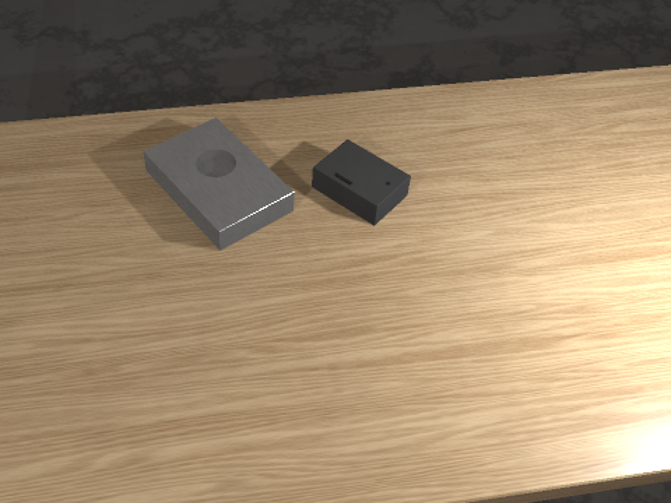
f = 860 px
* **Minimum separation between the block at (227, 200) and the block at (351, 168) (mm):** 47
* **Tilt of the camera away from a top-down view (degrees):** 41
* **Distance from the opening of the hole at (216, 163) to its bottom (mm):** 16
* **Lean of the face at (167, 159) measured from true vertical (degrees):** 90
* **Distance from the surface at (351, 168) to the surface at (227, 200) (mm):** 172
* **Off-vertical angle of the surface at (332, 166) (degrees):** 89
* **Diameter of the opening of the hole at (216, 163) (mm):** 53
